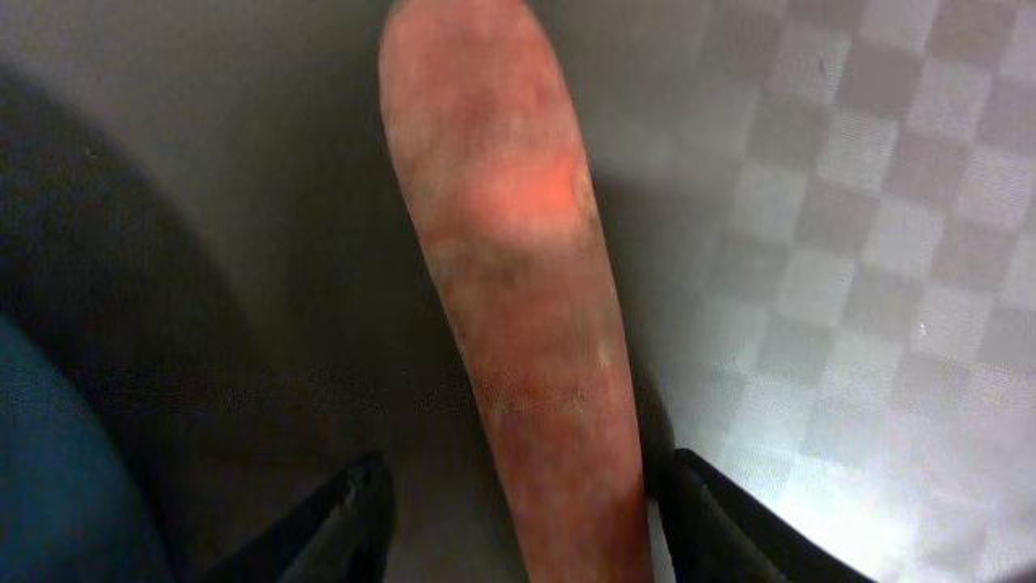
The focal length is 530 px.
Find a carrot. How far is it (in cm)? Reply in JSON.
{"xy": [476, 102], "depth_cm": 7.5}
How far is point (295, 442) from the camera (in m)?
0.100
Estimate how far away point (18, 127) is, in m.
0.099
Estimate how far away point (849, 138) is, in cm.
9.2
